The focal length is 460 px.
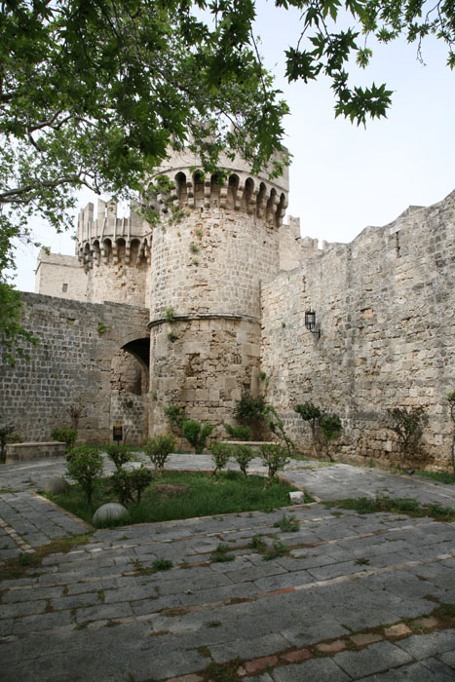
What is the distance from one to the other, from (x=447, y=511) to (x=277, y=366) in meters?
9.15

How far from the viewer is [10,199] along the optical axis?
10.8m

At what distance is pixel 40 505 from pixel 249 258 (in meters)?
11.1

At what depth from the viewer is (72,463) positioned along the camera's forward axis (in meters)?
6.79

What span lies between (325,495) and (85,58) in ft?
20.8

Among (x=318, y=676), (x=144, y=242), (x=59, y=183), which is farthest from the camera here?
(x=144, y=242)

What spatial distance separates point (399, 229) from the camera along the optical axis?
33.3 feet

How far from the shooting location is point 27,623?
3.00m

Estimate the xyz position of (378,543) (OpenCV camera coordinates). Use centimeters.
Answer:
(147, 197, 452)

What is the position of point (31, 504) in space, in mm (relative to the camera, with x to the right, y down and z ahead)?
(-2775, 2313, 6559)

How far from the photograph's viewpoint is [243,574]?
12.4 ft

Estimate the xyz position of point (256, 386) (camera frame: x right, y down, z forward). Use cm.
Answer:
(96, 149, 1523)

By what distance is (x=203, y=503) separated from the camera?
20.6ft

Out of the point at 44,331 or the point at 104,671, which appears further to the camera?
the point at 44,331

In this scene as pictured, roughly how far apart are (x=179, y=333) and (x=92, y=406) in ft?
14.0

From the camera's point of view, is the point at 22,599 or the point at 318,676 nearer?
the point at 318,676

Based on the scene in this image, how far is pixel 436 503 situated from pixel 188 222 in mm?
11935

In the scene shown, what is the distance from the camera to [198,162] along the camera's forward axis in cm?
1532

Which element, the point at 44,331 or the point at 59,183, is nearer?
the point at 59,183

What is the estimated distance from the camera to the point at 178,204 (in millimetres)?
15641

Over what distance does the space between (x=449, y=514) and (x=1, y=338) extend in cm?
1312

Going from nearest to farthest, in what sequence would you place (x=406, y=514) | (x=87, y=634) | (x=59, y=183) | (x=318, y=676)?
(x=318, y=676) → (x=87, y=634) → (x=406, y=514) → (x=59, y=183)

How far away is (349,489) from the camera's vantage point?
23.9ft
